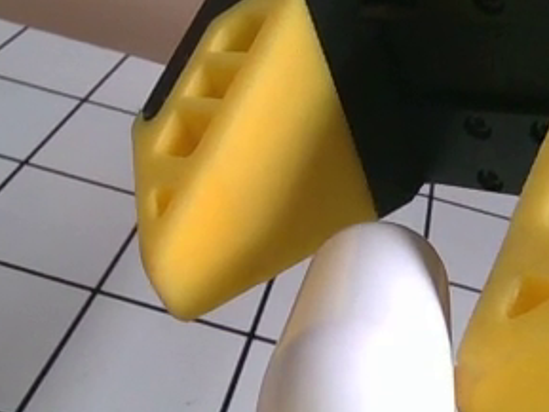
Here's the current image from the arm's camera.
In this photo, of the spot at (517, 331) and the spot at (508, 169), the more distant one is the spot at (508, 169).
From the lens, the spot at (401, 23) is about 16.0 centimetres away.
The camera's distance to the spot at (211, 405) is greater than its distance to the spot at (316, 154) by 26.7 centimetres.
The vector from the spot at (401, 23) to the spot at (316, 154) has a length of 3.6 centimetres.
